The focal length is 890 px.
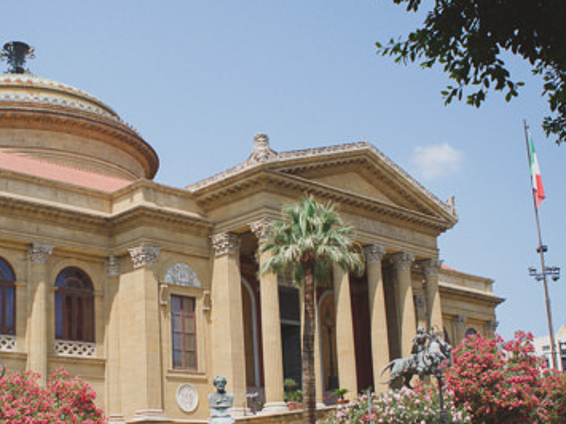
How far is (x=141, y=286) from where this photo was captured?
36.8 metres

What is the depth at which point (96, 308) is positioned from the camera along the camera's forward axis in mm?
37984

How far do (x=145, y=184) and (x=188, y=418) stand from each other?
10136mm

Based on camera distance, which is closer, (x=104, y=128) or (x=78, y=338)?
(x=78, y=338)

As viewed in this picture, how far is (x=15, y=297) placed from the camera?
116 feet

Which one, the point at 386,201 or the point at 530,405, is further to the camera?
the point at 386,201

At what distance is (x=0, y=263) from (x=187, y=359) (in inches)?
349

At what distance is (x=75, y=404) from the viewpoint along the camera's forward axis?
1115 inches

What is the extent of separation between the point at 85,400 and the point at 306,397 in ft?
23.9

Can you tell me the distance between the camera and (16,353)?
34.7m

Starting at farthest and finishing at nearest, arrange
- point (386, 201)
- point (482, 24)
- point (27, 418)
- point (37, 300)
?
point (386, 201) > point (37, 300) > point (27, 418) > point (482, 24)

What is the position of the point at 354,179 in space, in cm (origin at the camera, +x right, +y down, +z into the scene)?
(327, -147, 4242)

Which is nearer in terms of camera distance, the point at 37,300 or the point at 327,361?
the point at 37,300

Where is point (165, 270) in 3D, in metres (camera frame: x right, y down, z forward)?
(-5.05, 2.48, 37.98)

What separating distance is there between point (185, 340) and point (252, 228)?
560 cm

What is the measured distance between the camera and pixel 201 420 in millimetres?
36950

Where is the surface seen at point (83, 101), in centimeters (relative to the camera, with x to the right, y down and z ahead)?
(-1105, -615, 4939)

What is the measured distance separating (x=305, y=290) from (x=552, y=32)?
2504 centimetres

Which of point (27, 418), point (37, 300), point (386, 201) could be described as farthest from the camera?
point (386, 201)

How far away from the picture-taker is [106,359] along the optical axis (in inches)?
1481

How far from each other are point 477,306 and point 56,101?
30607 mm

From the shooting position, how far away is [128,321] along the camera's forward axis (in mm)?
37268

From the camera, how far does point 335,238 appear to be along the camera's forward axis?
3175 centimetres
